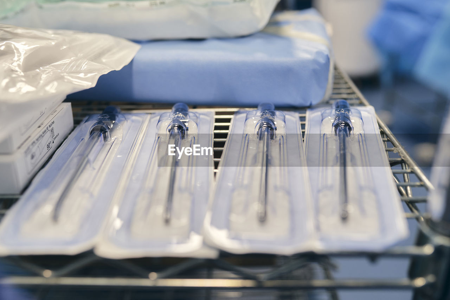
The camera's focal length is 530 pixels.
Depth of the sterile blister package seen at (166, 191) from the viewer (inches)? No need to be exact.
19 inches
